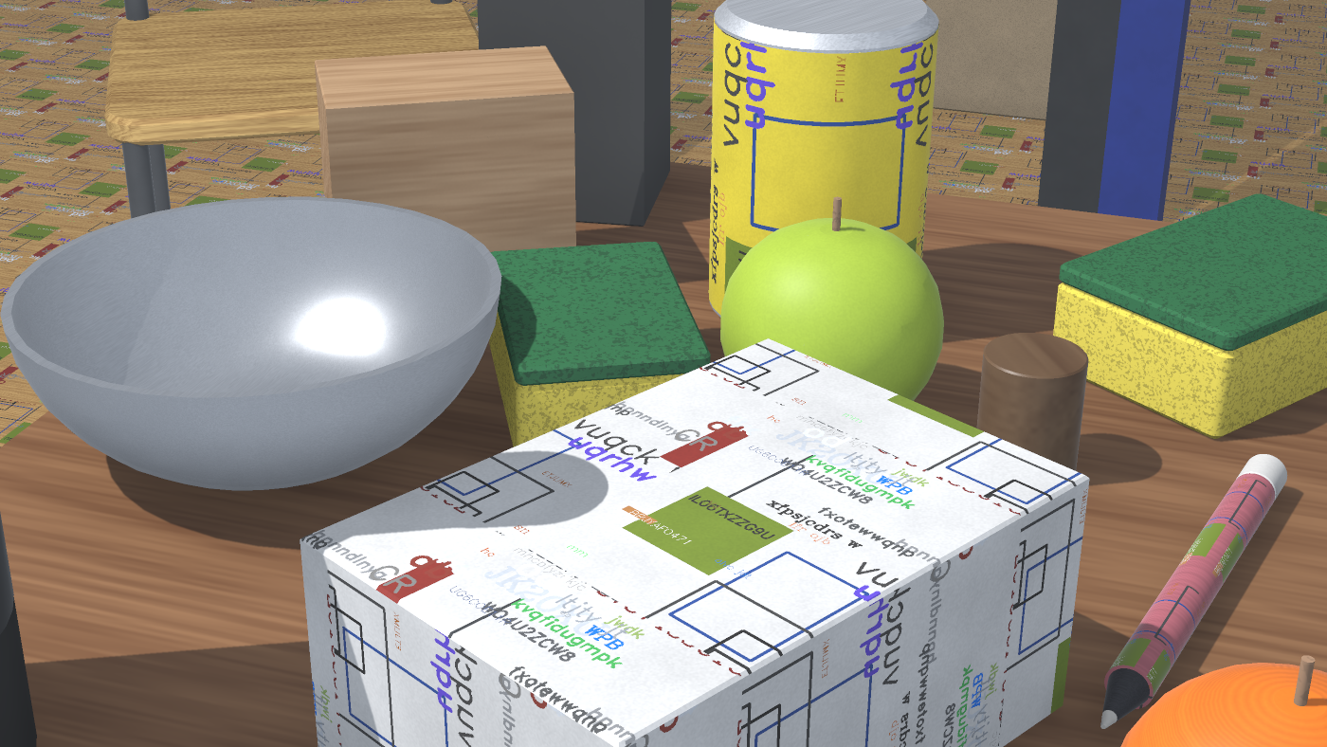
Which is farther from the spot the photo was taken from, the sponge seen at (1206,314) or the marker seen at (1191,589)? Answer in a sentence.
Comparing the sponge seen at (1206,314) with the marker seen at (1191,589), the object at greater depth is the sponge.
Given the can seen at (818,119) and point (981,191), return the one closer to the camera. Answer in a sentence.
Measured from the camera, the closer of the can seen at (818,119) and point (981,191) is the can seen at (818,119).
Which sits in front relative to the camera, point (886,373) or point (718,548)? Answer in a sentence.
Measured from the camera, the closer of point (886,373) and point (718,548) is point (718,548).
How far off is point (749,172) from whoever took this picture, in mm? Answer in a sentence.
The estimated depth of point (749,172) from the camera is 646 millimeters.
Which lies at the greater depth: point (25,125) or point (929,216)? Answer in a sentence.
Between point (25,125) and point (929,216), the more distant from the lens is point (25,125).
